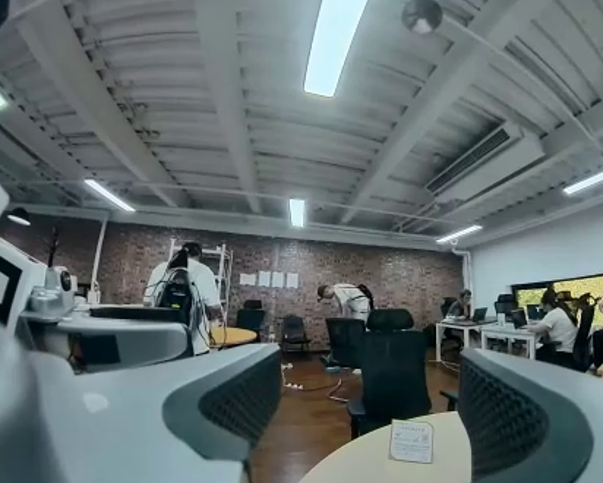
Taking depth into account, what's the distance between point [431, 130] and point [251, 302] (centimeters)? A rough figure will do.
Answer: Approximately 388 cm.
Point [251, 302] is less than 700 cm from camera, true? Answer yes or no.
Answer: yes
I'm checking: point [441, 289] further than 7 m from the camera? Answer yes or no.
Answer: no
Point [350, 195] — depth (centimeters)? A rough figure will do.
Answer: Approximately 356 cm.
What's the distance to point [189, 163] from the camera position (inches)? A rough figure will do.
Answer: The camera is 128 in from point [189, 163].
